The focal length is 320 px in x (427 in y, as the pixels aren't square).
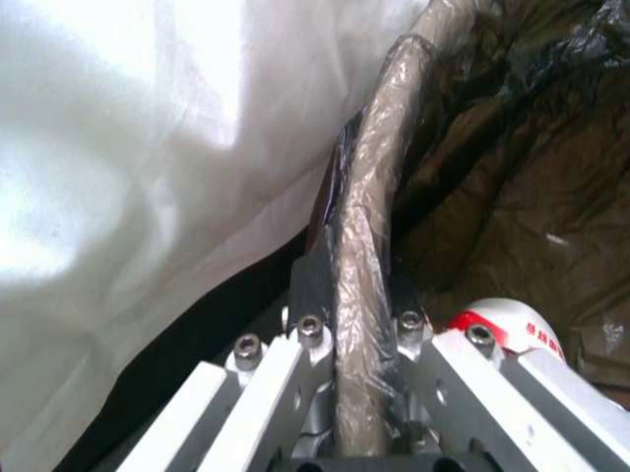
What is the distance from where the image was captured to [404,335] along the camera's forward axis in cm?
9.6

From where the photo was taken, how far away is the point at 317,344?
95mm

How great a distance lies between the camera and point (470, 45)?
6.15 inches

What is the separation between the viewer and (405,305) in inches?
4.09

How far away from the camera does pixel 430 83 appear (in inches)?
5.47

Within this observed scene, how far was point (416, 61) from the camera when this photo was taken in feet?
0.430
